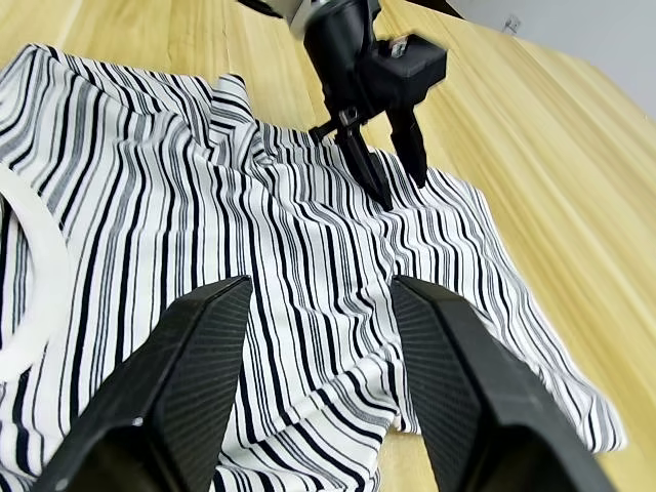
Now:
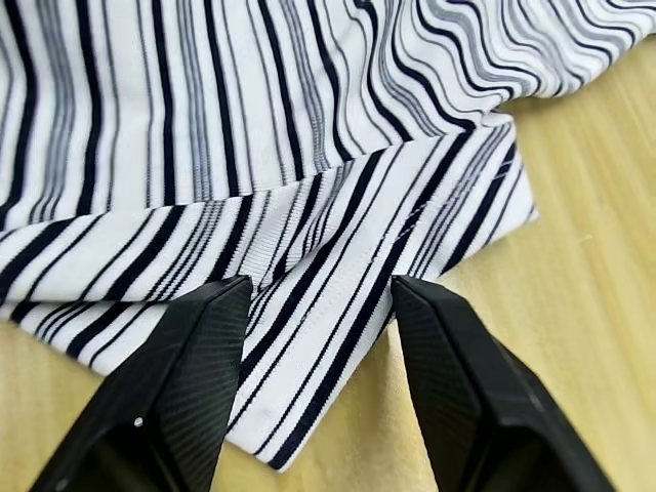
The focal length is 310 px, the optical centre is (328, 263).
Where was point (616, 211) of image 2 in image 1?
out of view
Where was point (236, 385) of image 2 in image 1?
on the gripper
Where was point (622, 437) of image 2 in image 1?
out of view
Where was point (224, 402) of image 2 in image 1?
on the gripper
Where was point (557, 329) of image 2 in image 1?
out of view
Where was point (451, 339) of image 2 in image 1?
on the gripper
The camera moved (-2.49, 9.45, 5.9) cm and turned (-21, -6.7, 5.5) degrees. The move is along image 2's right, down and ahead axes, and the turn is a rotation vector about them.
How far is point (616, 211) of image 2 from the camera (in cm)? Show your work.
Same point in image 1: out of view, so can't triangulate
Depth by eye ≈ 12.8 cm
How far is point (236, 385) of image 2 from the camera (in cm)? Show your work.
Same point in image 1: it moves with the camera, so can't triangulate
Depth by eye ≈ 9.1 cm
